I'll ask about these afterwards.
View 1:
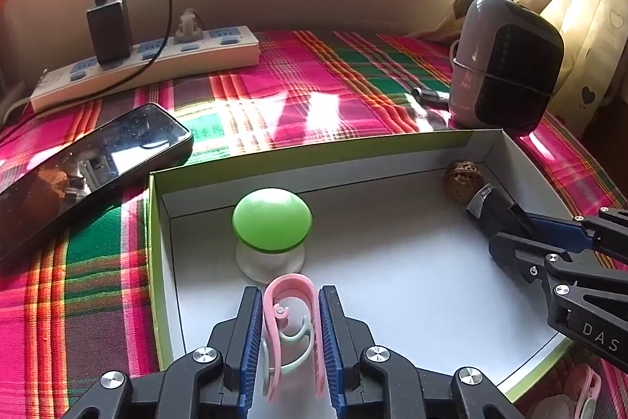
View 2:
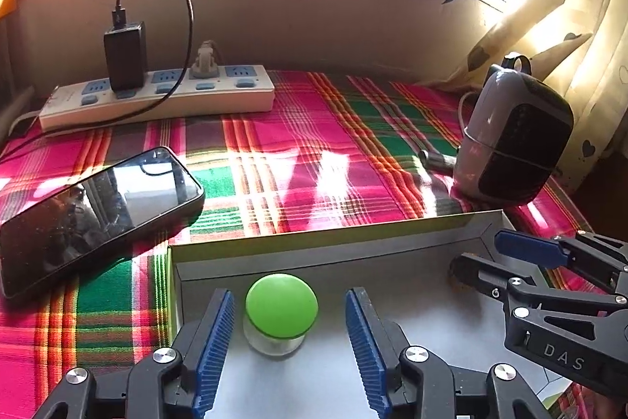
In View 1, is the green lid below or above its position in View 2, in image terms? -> above
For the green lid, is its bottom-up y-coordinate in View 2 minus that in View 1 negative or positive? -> negative
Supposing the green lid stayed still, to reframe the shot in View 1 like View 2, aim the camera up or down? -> up
